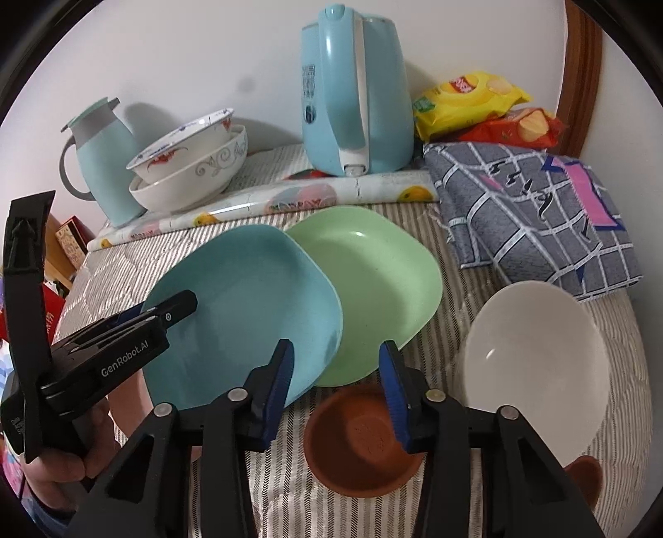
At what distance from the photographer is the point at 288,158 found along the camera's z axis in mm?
359

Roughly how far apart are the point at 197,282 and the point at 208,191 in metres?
0.159

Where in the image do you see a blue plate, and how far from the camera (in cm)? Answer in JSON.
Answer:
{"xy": [245, 302], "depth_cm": 17.8}

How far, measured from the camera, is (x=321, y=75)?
19.7 centimetres

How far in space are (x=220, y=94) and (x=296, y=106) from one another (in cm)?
13.4

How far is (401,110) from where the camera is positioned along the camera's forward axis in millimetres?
237

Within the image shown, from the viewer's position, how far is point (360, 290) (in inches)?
8.45

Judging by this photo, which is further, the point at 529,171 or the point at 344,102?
the point at 529,171

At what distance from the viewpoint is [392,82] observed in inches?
8.13

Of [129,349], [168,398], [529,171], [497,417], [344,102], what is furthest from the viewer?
[529,171]

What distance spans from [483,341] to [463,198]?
4.91 inches

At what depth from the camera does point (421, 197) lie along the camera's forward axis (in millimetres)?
250

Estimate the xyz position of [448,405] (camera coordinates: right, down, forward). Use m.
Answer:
(0.036, 0.040, 0.069)

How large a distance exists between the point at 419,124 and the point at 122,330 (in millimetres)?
362

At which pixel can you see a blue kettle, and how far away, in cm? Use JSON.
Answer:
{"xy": [356, 91], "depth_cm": 16.2}

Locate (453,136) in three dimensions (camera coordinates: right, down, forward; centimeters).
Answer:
(15.7, -19.8, 27.9)

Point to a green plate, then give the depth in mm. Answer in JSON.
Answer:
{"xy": [373, 281], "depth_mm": 217}

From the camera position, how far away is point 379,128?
0.236m

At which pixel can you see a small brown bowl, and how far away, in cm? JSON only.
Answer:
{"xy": [356, 443], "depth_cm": 14.3}

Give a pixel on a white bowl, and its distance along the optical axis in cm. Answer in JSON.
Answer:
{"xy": [535, 373], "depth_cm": 15.0}

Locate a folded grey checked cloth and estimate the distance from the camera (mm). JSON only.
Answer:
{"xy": [535, 215], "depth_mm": 187}

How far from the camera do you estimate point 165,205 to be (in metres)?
0.265

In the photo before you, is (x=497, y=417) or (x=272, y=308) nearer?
(x=497, y=417)
